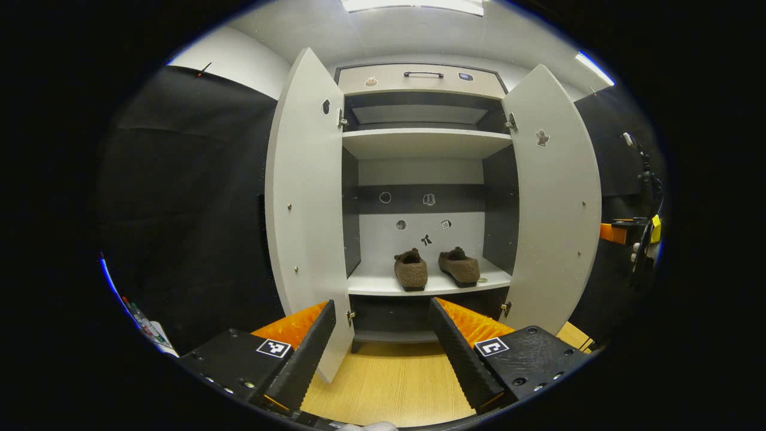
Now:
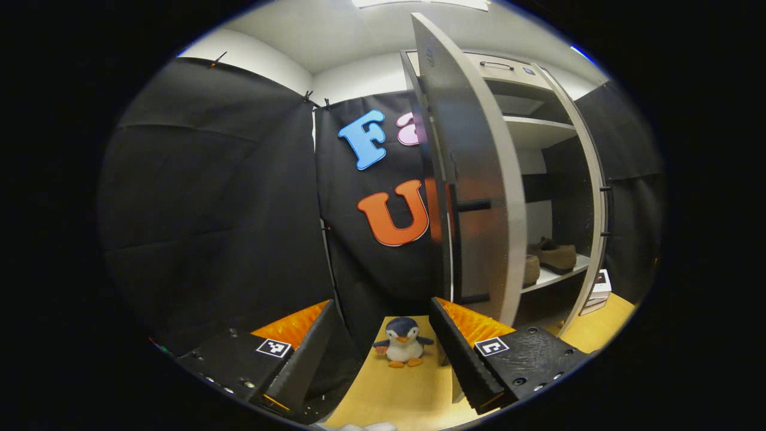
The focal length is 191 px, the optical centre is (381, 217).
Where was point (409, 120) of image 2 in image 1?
hidden
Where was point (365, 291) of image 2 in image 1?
hidden
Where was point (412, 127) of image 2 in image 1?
hidden
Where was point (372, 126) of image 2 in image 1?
hidden
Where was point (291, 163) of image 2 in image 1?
[256, 160]
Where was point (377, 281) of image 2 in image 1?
hidden
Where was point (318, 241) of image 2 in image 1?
hidden
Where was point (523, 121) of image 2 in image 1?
[426, 132]
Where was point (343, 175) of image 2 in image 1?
hidden
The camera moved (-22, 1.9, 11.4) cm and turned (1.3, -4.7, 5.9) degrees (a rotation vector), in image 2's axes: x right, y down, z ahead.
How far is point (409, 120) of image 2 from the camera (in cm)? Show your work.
Match in image 1: hidden, so can't triangulate
Depth by eye ~ 86.7 cm
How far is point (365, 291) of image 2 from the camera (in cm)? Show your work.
Match in image 1: hidden, so can't triangulate
Depth by eye ~ 102.0 cm
